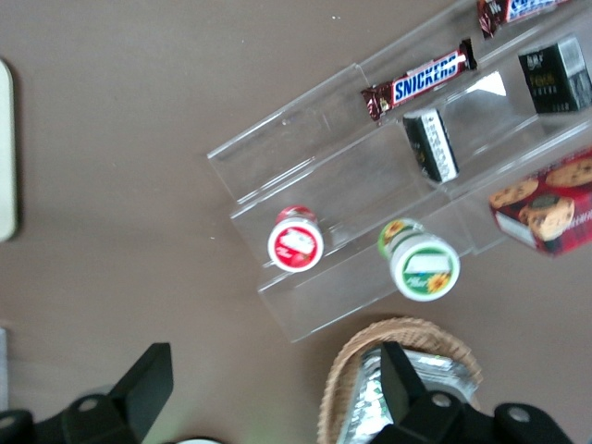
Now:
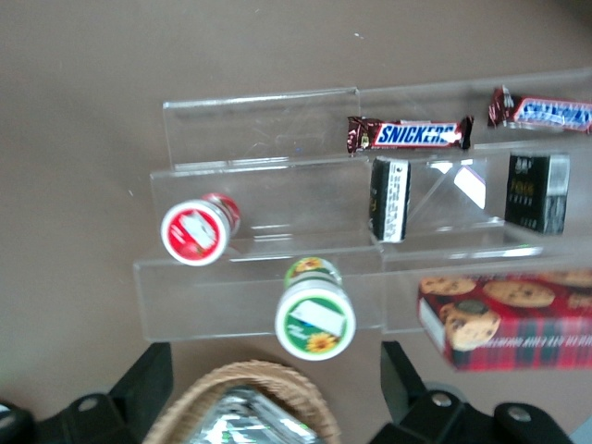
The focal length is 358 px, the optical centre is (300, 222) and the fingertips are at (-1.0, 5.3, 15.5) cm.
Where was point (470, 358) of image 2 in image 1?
[561, 242]
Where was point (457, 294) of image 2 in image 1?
[526, 196]
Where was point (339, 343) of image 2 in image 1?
[452, 276]
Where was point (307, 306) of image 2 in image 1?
[415, 260]
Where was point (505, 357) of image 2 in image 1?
[590, 228]
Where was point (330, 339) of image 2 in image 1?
[443, 276]
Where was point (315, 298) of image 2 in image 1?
[418, 252]
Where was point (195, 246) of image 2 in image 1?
[301, 255]
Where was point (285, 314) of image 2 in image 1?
[401, 274]
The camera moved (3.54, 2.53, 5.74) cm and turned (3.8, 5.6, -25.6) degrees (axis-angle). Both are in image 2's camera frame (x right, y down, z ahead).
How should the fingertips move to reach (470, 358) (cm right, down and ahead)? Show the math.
Match in image 1: (561, 242)
Lens distortion: small
Corrected for the turn = (561, 242) rotated by (-3.8, -5.6, 25.6) degrees = (478, 362)
Parallax in x = 478 - 470 = 8 px, too small to triangulate
Estimated depth ≈ 24.9 cm
Right of the camera ≈ 12.0 cm
Down from the camera ≈ 9.6 cm
From the fingertips = (right, down, depth) - fingertips = (12.0, 9.6, 24.9) - (-1.0, 5.3, 15.5) = (13.0, 4.3, 9.4) cm
Between the fingers? no
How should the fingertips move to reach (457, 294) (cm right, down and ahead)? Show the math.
Match in image 1: (526, 196)
Lens distortion: small
Corrected for the turn = (526, 196) rotated by (-3.8, -5.6, 25.6) degrees = (467, 308)
Parallax in y = 308 - 294 = 14 px
Pixels from centre = 308 - 222 = 86 px
Depth = (focal length · move down - pixels from centre · move ahead) / parallax = (358 · 2.53 - 86 · 5.74) / 14 = (905.74 - 493.64) / 14 = 412.1 / 14 = 29.4 cm
Right of the camera = (x - centre x) · depth / focal length = (457 - 300) · 29.4 / 358 = 12.9 cm
Down from the camera = (y - centre y) · depth / focal length = (294 - 222) · 29.4 / 358 = 5.9 cm
From the fingertips = (right, down, depth) - fingertips = (12.9, 5.9, 29.4) - (-1.0, 5.3, 15.5) = (13.9, 0.6, 13.9) cm
Between the fingers? no
